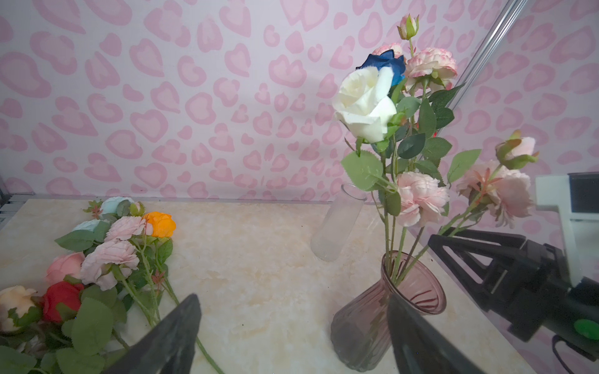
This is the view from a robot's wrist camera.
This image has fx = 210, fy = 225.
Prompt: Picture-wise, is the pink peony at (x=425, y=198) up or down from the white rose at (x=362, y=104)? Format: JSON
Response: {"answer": "down"}

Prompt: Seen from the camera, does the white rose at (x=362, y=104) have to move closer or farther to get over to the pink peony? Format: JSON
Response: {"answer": "farther"}

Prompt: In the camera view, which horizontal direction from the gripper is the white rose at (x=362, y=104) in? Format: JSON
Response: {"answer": "right"}

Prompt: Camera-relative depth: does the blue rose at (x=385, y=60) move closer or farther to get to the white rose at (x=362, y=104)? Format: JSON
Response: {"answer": "closer"}

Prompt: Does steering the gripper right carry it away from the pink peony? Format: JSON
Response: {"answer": false}

